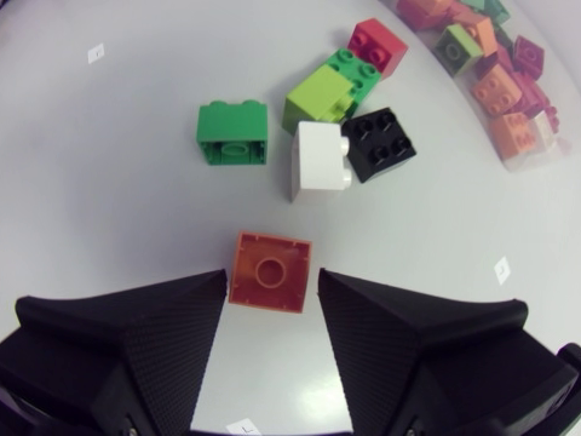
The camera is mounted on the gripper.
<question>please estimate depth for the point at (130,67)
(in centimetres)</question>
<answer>Depth: 14.9 cm.</answer>
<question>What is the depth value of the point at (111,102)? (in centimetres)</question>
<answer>14.3 cm or so.</answer>
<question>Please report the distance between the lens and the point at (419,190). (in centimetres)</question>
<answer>Roughly 15.3 cm.</answer>
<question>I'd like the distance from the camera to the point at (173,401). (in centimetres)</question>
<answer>It's 6.9 cm away.</answer>
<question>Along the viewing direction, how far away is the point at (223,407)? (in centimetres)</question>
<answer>The point at (223,407) sits about 12.0 cm away.</answer>
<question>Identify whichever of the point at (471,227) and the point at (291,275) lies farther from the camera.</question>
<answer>The point at (471,227) lies farther out.</answer>
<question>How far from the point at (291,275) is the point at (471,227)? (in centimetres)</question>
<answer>My estimate is 12.5 cm.</answer>
